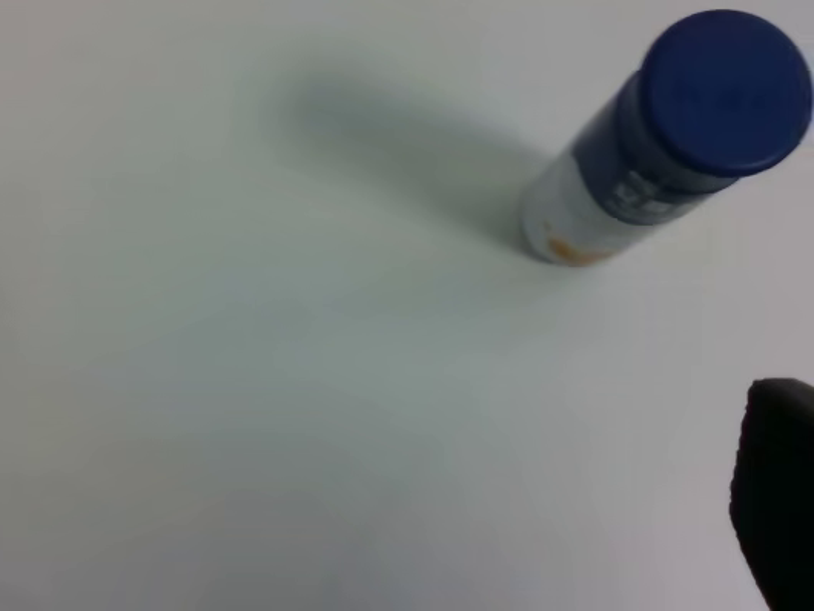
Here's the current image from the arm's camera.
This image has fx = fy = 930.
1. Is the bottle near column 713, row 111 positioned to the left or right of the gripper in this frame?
right
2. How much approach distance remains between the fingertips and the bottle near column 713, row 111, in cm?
~15.6 centimetres
